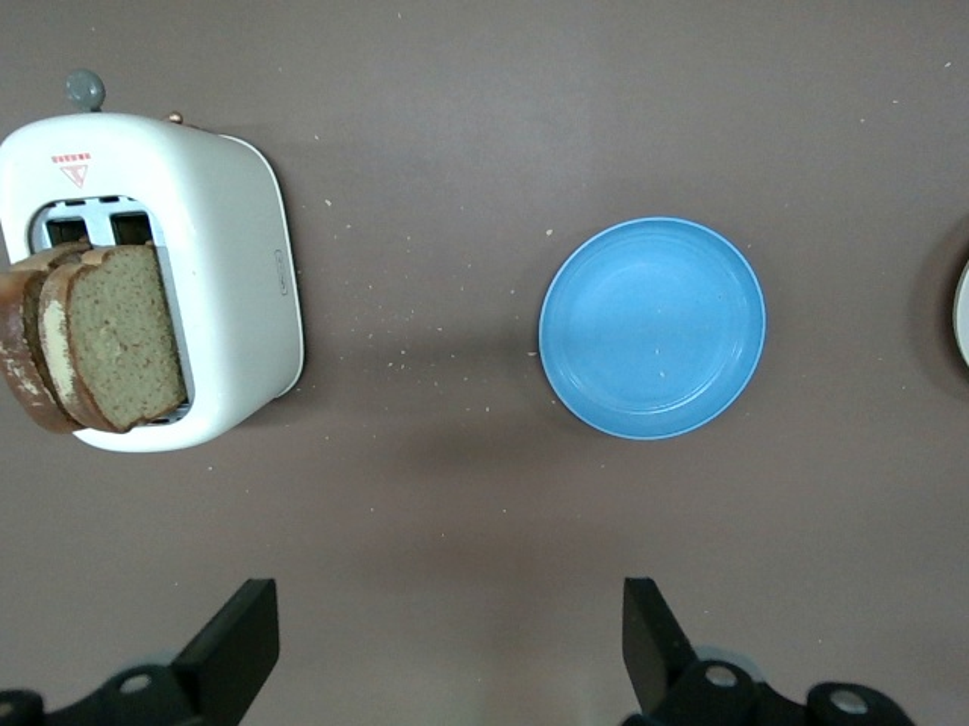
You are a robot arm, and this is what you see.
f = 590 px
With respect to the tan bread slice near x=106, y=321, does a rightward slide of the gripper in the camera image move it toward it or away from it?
away from it

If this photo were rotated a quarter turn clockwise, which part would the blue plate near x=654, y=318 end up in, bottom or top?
bottom

